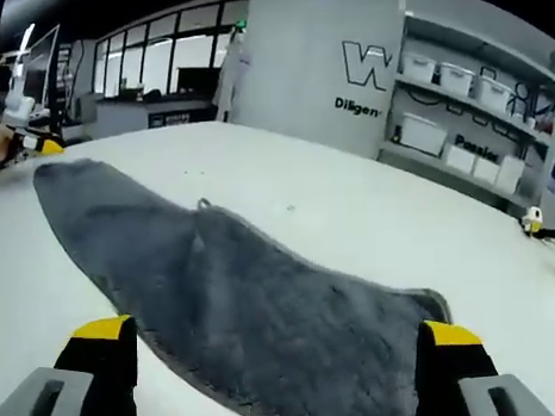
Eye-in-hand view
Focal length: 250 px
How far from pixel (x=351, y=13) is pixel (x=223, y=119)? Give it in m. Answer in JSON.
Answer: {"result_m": 1.840}
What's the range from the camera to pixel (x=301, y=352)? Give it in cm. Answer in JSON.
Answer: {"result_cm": 17.1}
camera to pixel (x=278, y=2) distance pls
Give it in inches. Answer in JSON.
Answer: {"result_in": 83.3}
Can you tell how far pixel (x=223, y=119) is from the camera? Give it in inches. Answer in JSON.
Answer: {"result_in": 101.7}
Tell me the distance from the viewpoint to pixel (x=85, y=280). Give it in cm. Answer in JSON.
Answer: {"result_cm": 19.5}
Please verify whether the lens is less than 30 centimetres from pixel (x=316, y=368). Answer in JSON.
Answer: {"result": true}
